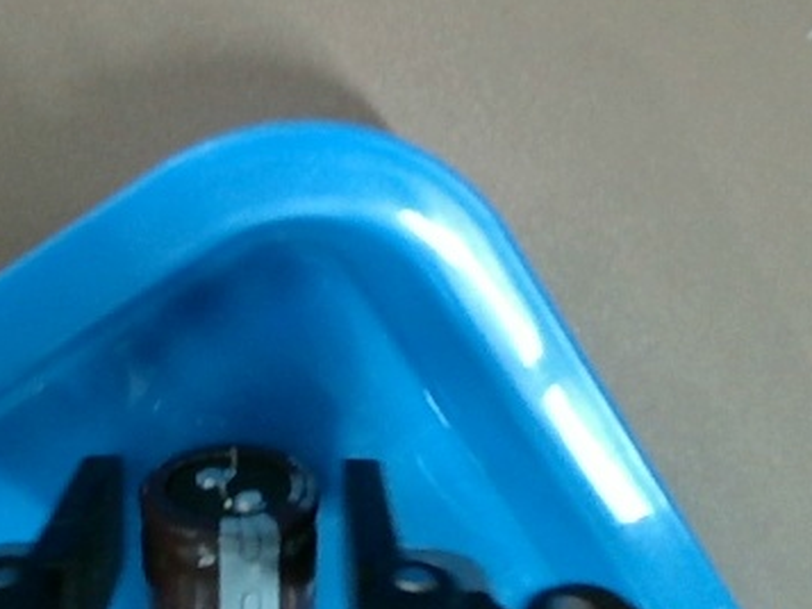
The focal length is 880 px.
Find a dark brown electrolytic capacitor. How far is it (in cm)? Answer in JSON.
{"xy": [228, 512], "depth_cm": 13.5}
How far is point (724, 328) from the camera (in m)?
0.169
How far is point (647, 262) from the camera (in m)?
0.165
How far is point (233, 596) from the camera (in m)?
0.131
